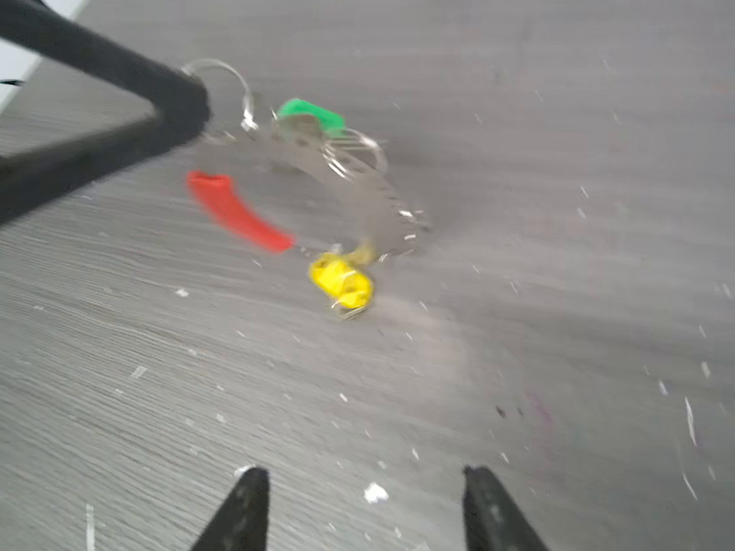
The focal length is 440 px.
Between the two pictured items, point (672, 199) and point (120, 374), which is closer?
point (672, 199)

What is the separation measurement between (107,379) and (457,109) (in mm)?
311

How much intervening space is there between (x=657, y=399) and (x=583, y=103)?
0.183 m

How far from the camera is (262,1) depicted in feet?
1.534

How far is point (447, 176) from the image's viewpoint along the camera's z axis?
30.3 cm

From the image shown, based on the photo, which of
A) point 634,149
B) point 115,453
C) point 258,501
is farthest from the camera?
point 115,453

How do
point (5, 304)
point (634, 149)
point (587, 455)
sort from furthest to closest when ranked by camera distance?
point (5, 304)
point (634, 149)
point (587, 455)

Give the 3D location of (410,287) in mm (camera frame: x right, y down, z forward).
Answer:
(26, 6, 278)

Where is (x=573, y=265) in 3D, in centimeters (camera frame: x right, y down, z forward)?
(11.8, -0.6, 25.3)

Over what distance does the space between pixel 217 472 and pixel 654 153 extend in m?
0.317

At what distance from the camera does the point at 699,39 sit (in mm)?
288

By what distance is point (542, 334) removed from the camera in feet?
0.800

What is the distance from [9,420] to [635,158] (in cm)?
45.9

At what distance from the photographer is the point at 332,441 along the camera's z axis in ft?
0.835

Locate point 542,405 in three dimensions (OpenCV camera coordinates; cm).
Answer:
(8.9, 6.1, 23.1)

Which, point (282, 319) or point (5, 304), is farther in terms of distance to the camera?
point (5, 304)

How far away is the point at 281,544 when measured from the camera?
24.2 cm

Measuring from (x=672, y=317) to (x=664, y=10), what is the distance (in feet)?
0.734

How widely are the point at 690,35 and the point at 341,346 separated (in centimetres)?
31.0

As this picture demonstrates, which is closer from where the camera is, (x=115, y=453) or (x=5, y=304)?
(x=115, y=453)

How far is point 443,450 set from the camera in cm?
23.6

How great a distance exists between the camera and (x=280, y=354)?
286mm

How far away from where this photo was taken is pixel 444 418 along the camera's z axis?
242mm
